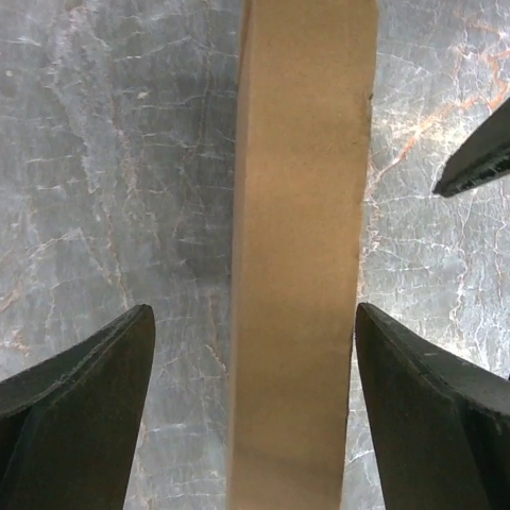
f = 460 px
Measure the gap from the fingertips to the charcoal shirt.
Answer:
I'd need a view that shows the charcoal shirt, and this one doesn't.
Point to the box.
Answer:
(x=299, y=244)
